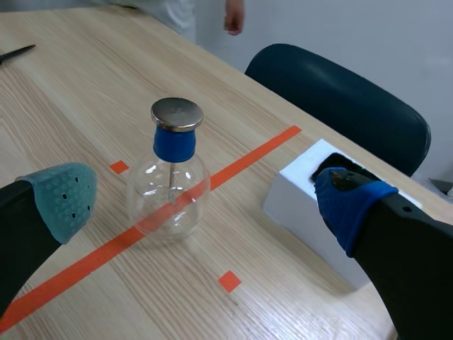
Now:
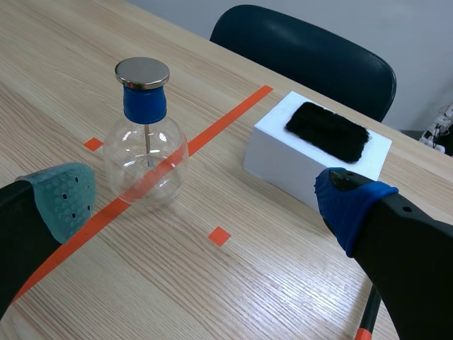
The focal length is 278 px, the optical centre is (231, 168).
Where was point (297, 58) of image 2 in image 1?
[330, 101]
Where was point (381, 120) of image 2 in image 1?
[411, 175]
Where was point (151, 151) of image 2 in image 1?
[173, 187]
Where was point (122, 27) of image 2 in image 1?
[163, 53]
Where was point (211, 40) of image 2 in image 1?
[246, 73]
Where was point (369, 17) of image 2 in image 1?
[406, 63]
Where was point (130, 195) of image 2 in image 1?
[147, 225]
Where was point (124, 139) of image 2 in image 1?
[149, 172]
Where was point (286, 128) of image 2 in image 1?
[311, 178]
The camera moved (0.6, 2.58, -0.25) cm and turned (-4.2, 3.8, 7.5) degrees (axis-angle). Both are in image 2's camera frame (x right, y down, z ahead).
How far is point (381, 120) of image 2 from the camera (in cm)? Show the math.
In image 1: (411, 175)
Lens distortion: small
Without the rotation = (411, 175) rotated by (4.2, -3.8, -7.5) degrees = (385, 133)
Disparity in y = 133 - 120 = 13 px
Pixels from centre = 133 - 168 = -35 px
Depth = (focal length · move down - pixels from centre · move ahead) / disparity = (278 · 2.58 - (-35) · (-0.25)) / 13 = (717.24 - 8.75) / 13 = 708.49 / 13 = 54.5 cm
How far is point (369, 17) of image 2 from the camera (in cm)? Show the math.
In image 1: (406, 63)
Lens distortion: small
Without the rotation = (406, 63) rotated by (4.2, -3.8, -7.5) degrees = (370, 23)
Disparity in y = 23 - 17 = 6 px, too small to triangulate
Estimated depth ≈ 116.3 cm
